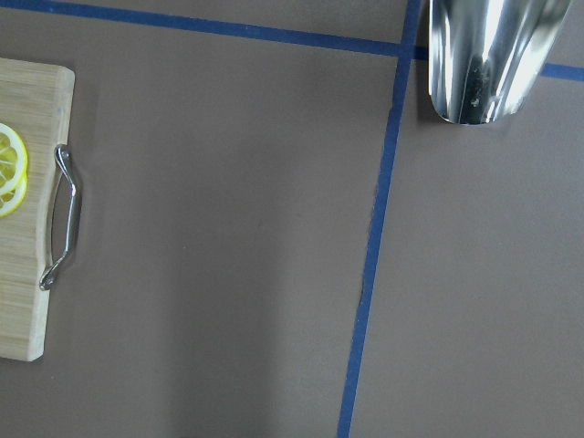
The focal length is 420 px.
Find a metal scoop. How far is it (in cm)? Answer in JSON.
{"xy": [487, 55], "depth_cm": 31.9}
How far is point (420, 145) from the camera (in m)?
0.344
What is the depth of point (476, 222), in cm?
34.6
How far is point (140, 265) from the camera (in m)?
0.362
